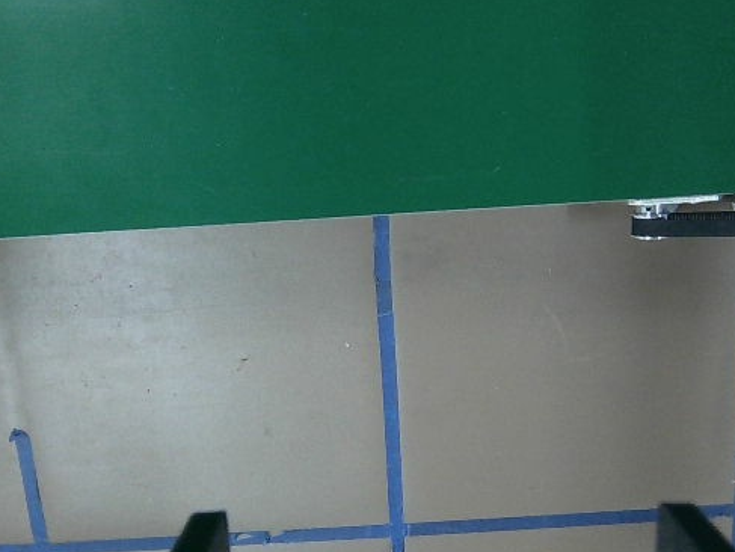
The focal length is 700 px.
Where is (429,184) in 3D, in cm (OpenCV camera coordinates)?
(3.2, -4.7, 36.0)

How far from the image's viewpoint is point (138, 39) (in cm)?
35.1

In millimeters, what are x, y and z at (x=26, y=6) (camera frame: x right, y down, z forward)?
(-168, -133, 349)

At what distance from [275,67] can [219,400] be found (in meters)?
0.224

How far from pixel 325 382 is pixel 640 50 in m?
0.271

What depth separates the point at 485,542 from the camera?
0.484 meters

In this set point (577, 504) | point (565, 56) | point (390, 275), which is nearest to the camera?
point (565, 56)

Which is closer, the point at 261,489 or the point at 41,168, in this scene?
the point at 41,168

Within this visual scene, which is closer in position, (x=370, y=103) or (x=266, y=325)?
(x=370, y=103)

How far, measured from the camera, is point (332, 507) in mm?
481

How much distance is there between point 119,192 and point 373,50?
149 mm

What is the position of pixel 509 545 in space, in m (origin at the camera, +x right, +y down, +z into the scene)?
(0.098, 0.186, 0.484)

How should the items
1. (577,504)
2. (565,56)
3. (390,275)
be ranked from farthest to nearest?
(577,504)
(390,275)
(565,56)

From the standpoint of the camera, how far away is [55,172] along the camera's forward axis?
14.36 inches

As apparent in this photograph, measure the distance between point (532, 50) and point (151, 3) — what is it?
18.9 centimetres

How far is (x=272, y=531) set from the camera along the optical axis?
485 mm

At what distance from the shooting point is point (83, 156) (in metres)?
0.363

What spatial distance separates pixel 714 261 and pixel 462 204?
0.189 m

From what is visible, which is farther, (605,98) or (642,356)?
(642,356)

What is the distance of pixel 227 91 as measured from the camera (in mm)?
355

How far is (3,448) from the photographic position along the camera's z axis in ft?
1.556

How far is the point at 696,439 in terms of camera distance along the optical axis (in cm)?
46.5

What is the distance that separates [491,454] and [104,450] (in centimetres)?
25.8
